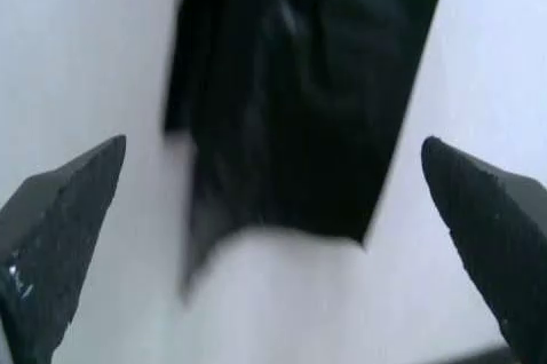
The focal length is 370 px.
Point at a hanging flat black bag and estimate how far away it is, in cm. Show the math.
Position in the image: (316, 66)
Edges: (174, 49), (410, 95)
Apparent size = √((410 - 174)² + (95 - 49)²) = 240 px
Physical size ≈ 27.0 cm
Depth = focal length · physical size / apparent size = 370 · 27.0 / 240 = 41.6 cm
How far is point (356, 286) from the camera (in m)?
0.556
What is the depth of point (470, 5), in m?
0.498
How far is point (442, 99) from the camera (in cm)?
52.1
